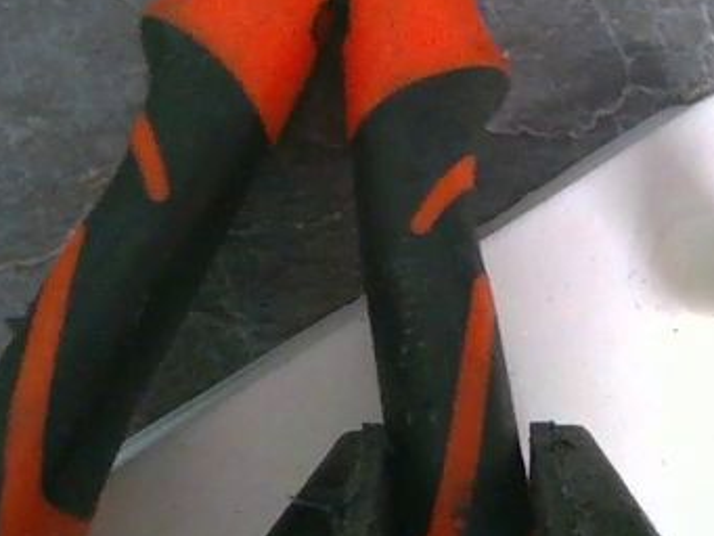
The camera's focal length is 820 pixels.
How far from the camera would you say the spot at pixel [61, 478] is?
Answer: Roughly 8.4 centimetres.
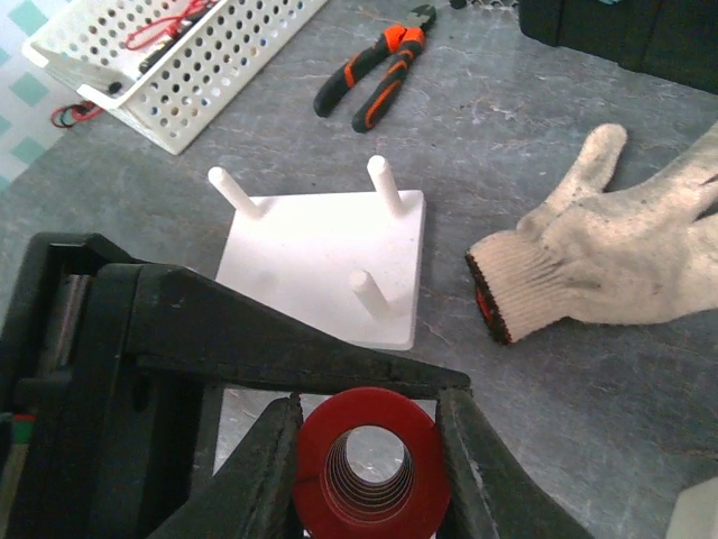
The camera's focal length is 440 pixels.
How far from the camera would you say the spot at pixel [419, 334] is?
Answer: Roughly 29.5 centimetres.
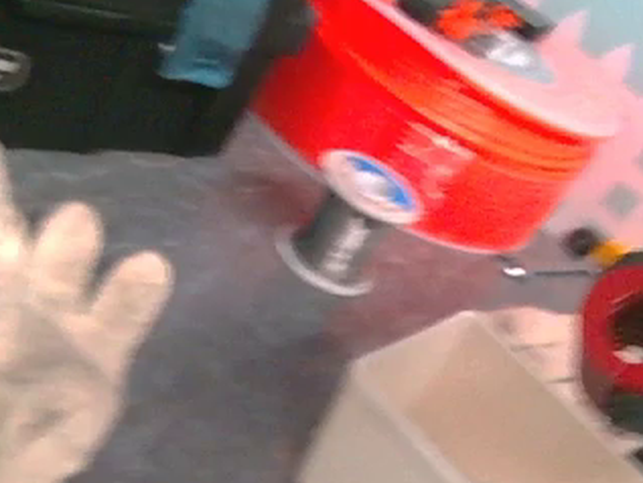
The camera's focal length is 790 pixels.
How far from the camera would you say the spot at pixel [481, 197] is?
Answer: Roughly 58.2 centimetres.
